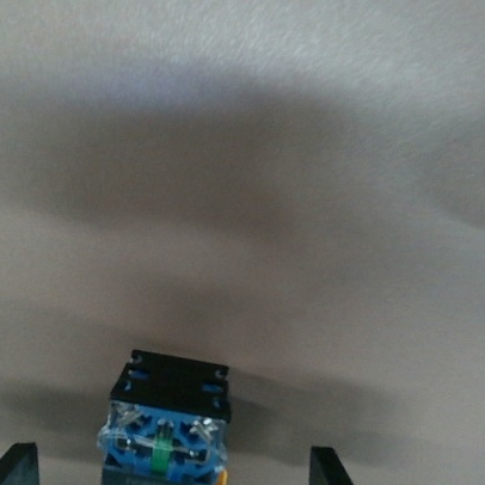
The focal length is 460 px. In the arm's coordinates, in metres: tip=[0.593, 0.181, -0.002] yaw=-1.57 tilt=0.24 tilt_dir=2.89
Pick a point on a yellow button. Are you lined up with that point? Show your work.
Yellow button: pixel (164, 459)
Spot straight below the gripper: (178, 456)
Gap right in the image ≈ -0.001 m
Gap up in the image ≈ 0.020 m
Image right, in the arm's axes = (cos(yaw), sin(yaw)) = (cos(-1.57), sin(-1.57)) = (0.001, -1.000)
Image up, in the arm's axes = (-sin(yaw), cos(yaw)) = (1.000, 0.001)
Move = gap right * image right + gap up * image up = -0.001 * (0.001, -1.000) + 0.020 * (1.000, 0.001) = (0.020, 0.001) m
Goal = tip + move = (0.593, 0.181) + (0.020, 0.001) = (0.613, 0.182) m
Distance to move = sqrt(0.020^2 + 0.001^2) = 0.02002 m
Lined up (within 0.02 m)? 0.02002 >= 0.02, so no
